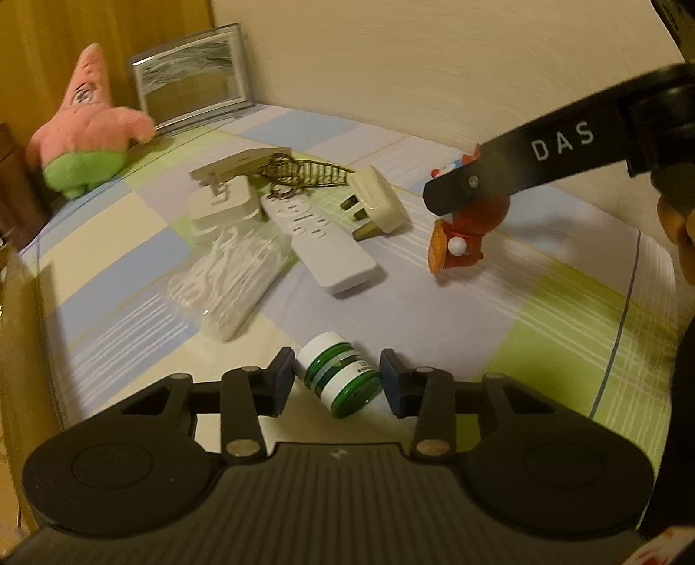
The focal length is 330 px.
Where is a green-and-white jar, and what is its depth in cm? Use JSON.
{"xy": [341, 375], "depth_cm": 13.3}
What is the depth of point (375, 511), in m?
0.043
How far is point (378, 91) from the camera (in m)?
0.373
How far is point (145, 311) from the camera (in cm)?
21.3
